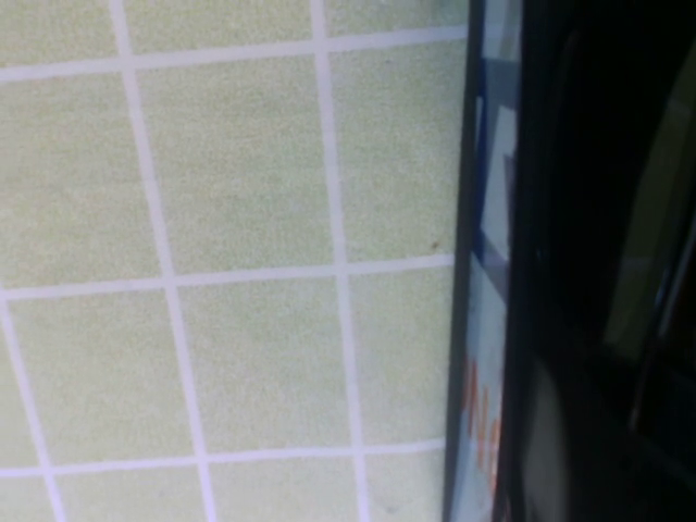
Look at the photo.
**Question:** the camera and the spot at pixel (440, 138) less than 30 cm apart? Answer yes or no.
**Answer:** yes

**Question:** Identify the one closer to the camera: the spot at pixel (214, 51) or the spot at pixel (387, 437).
**Answer:** the spot at pixel (214, 51)

**Question:** How far apart are the spot at pixel (387, 437) and the spot at pixel (193, 132) in real space, point to point?
**Answer:** 9 cm

**Question:** I'd like to know the distance between the spot at pixel (153, 206) and the spot at pixel (214, 51).
**Answer:** 4 cm

**Question:** how far away is the spot at pixel (153, 206) from the camera in this shot
**Answer:** 14 cm

